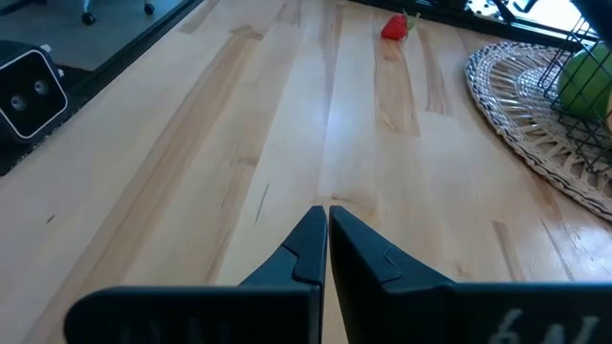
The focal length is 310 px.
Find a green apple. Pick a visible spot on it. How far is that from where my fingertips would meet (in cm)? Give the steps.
Where the fingertips would meet: at (331, 227), depth ≈ 10.9 cm
Green apple: at (583, 65), depth ≈ 31.4 cm
Forward = object depth - fingertip depth = 31.4 - 10.9 = 20.5 cm
Right of the fingertips ≈ 27.7 cm
Down from the fingertips ≈ -12.9 cm
Distance = √(forward² + right² + down²) = √(20.5² + 27.7² + (-12.9)²) = 36.8 cm
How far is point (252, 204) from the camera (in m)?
0.200
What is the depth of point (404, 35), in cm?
42.6
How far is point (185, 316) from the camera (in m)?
0.036
